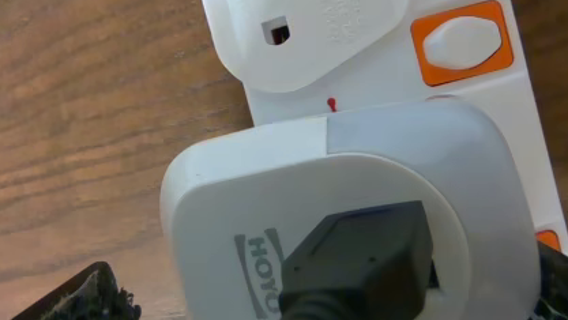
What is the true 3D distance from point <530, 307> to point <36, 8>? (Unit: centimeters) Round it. 17 cm.
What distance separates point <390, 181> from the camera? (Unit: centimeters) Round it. 7 cm.
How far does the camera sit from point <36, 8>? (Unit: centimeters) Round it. 15 cm.
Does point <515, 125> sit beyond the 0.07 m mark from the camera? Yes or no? Yes.
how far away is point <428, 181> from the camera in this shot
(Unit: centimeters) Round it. 7 cm.
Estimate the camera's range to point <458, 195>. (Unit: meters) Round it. 0.07 m.
